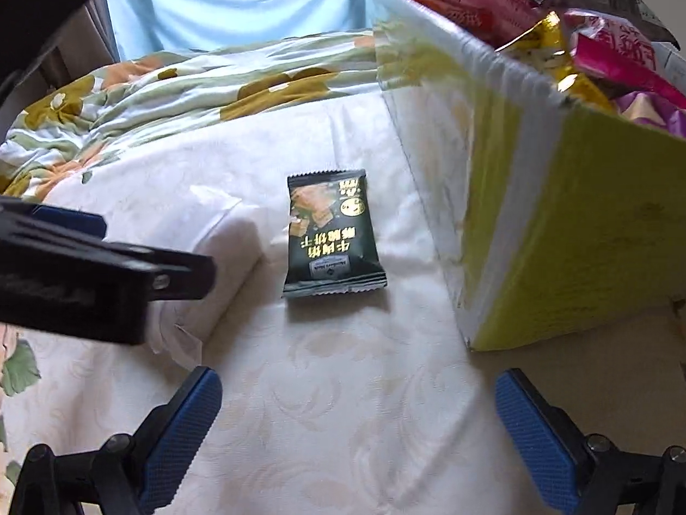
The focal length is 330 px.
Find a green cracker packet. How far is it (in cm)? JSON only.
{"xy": [332, 234], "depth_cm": 18.1}
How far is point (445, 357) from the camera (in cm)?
14.7
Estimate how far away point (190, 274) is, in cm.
11.4
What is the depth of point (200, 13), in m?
0.99
